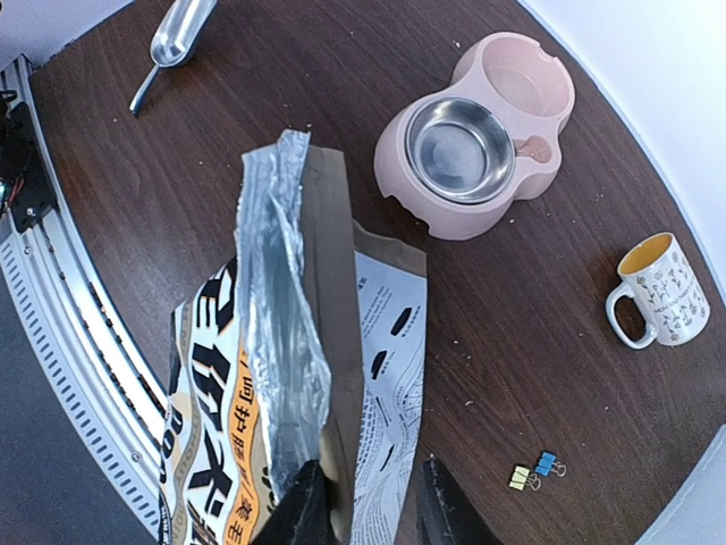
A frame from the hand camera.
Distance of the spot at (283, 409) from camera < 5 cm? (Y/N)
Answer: N
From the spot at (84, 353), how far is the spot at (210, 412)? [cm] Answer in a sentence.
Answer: The estimated distance from the spot at (210, 412) to the spot at (84, 353) is 29.2 cm.
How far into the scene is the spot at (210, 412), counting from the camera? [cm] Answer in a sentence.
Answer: The spot at (210, 412) appears at a camera distance of 16.1 cm.
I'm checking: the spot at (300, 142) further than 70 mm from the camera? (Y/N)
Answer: Y
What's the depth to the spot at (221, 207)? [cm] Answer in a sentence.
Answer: The distance from the camera to the spot at (221, 207) is 37.9 cm.
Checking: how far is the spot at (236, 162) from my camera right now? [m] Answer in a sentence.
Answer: The estimated depth of the spot at (236, 162) from the camera is 0.387 m.
